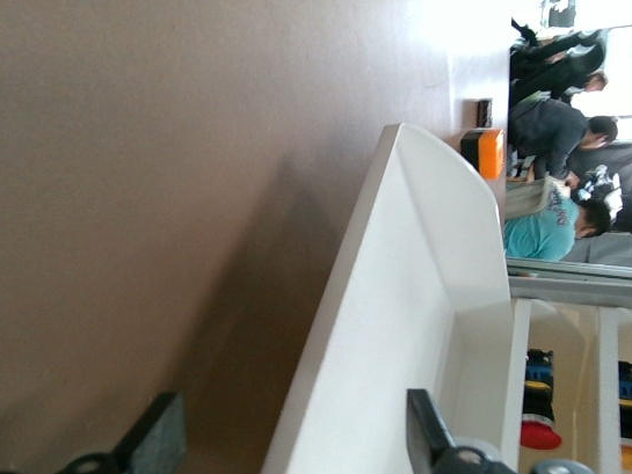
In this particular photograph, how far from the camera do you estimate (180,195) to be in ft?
0.757

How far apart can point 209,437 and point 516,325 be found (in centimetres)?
28.0

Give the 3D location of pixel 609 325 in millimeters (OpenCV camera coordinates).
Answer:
(244, 73, 366)

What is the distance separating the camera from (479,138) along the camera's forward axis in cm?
81.8

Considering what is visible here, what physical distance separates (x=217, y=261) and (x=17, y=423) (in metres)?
0.120

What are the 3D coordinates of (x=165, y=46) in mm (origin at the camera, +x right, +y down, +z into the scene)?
(-72, -91, 216)

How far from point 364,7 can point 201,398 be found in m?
0.361

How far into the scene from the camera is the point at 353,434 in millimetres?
258

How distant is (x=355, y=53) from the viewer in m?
0.403

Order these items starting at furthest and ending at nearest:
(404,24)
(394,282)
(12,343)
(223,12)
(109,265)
(404,24)
(394,282)
(223,12)
(109,265)
(12,343)

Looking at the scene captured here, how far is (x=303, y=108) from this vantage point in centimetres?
33.0

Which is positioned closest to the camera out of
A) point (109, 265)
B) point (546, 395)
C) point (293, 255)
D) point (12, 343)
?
point (12, 343)

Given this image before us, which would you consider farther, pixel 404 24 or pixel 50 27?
pixel 404 24

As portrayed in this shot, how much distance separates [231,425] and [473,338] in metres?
0.251

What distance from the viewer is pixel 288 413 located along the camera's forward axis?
0.645 feet

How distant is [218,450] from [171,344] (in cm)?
8.4

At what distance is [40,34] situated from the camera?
16.5cm

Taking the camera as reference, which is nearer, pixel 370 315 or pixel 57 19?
pixel 57 19

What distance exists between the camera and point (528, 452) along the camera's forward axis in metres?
0.360

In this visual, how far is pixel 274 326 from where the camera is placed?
12.44 inches

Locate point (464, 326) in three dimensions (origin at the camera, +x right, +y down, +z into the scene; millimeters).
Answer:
(143, 86, 430)

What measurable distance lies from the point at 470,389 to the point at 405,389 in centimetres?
10.6

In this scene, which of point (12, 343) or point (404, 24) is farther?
point (404, 24)
